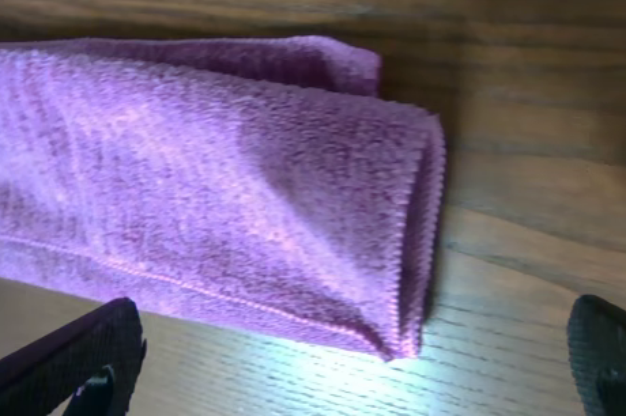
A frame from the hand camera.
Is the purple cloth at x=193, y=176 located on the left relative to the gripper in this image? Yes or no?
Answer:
yes
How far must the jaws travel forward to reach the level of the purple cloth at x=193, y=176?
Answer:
~6.2 centimeters
